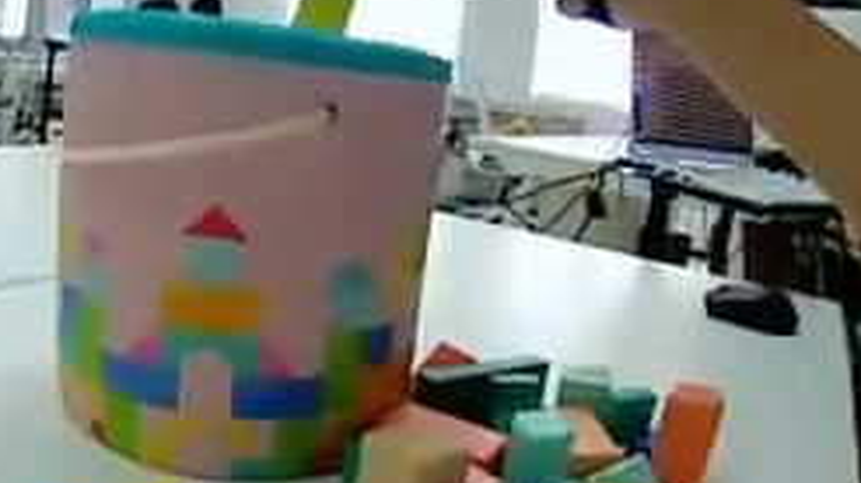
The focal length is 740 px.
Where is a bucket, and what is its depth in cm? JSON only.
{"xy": [250, 166], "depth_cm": 29.2}
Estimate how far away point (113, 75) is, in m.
0.298
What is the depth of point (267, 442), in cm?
31.5
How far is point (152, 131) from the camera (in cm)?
29.2
